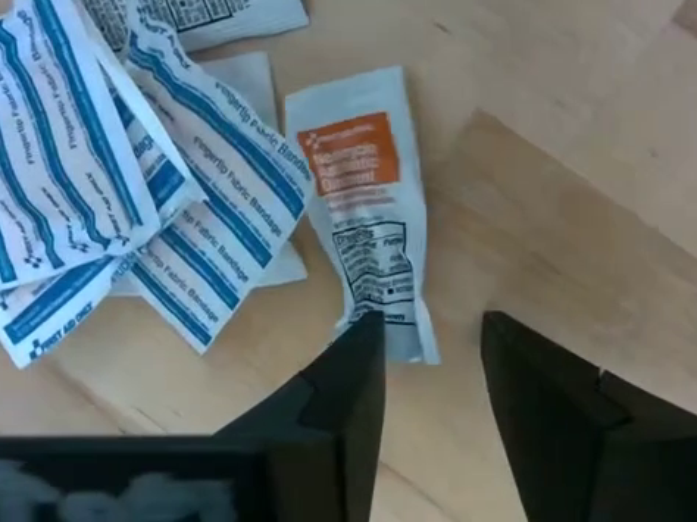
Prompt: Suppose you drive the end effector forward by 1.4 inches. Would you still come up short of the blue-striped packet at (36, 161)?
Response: No

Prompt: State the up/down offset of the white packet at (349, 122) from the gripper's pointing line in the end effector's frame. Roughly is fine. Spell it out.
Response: Two inches up

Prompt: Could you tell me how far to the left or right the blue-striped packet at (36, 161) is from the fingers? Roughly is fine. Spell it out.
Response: Four inches left

